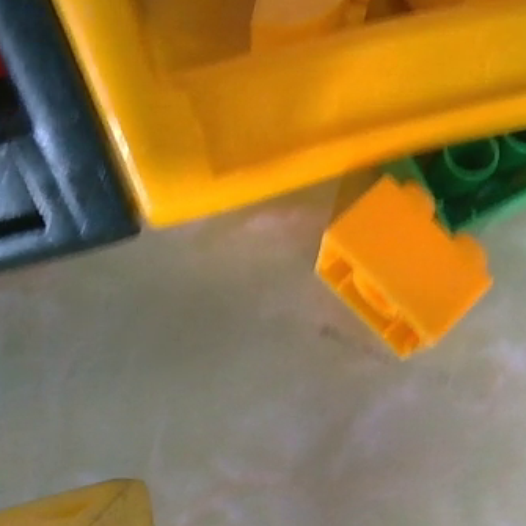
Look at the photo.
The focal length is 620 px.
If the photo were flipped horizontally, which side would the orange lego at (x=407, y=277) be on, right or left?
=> Left
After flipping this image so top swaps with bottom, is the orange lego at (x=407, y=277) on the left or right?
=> Right
